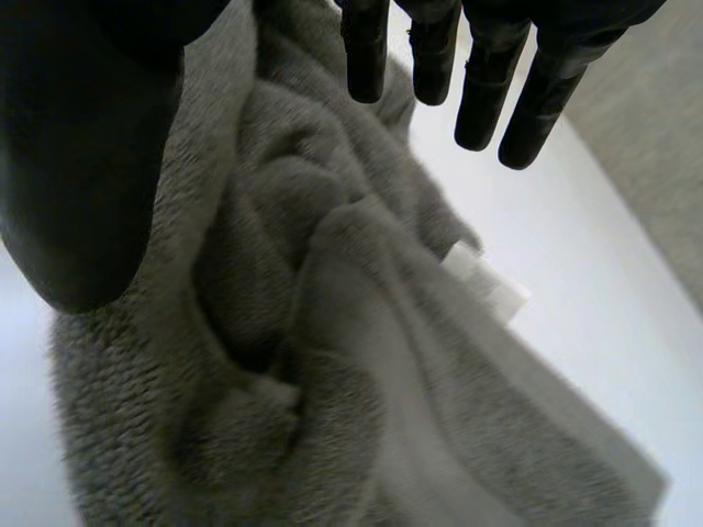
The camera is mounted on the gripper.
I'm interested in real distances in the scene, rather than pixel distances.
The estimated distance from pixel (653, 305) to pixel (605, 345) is 16 centimeters.
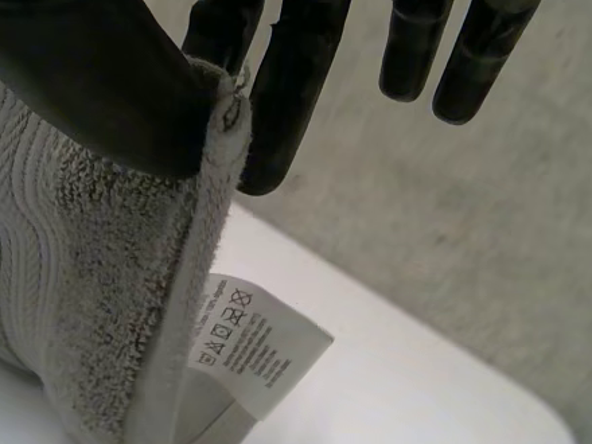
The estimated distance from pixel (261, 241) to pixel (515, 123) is 33 centimeters.
